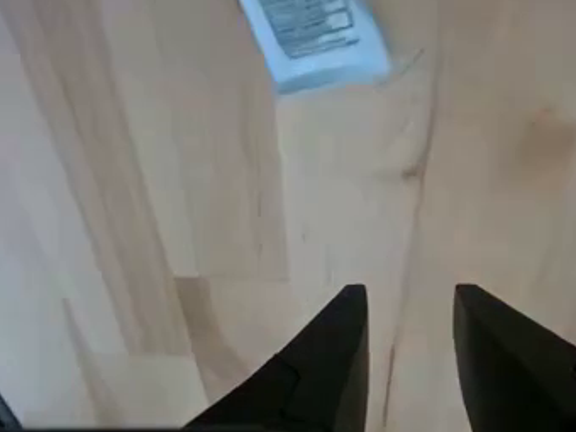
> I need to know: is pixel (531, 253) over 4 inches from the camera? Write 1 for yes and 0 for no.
1
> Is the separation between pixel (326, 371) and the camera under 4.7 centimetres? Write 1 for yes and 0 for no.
0
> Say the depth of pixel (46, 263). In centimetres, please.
It's about 22.4 centimetres away.
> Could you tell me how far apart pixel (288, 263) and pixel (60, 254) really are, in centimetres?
The distance is about 8.6 centimetres.
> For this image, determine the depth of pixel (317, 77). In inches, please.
Maybe 6.0 inches.
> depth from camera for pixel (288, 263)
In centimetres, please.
Looks like 20.6 centimetres.
